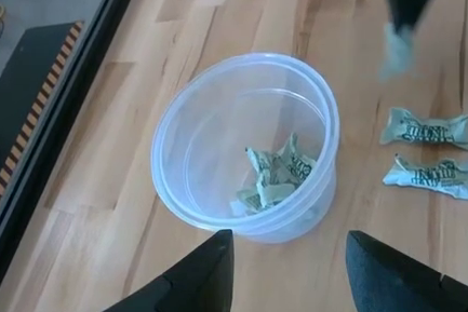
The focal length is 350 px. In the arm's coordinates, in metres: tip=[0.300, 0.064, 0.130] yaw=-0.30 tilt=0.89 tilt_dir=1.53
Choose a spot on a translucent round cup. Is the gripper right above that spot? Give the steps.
Translucent round cup: pixel (259, 98)
Going straight down, the gripper lands at: (338, 308)
Offset right in the image ≈ -0.028 m
Offset up in the image ≈ 0.116 m
Image right, in the arm's axes = (cos(yaw), sin(yaw)) = (cos(-0.30), sin(-0.30)) = (0.955, -0.296)
Image up, in the arm's axes = (-sin(yaw), cos(yaw)) = (0.296, 0.955)
Move = offset right · image right + offset up · image up = -0.028 · (0.955, -0.296) + 0.116 · (0.296, 0.955) = (0.008, 0.119) m
Goal = tip + move = (0.300, 0.064) + (0.008, 0.119) = (0.308, 0.183) m
Distance to move = √(0.008² + 0.119²) = 0.119 m
Lined up (within 0.02 m)? 0.119 ≥ 0.02, so no
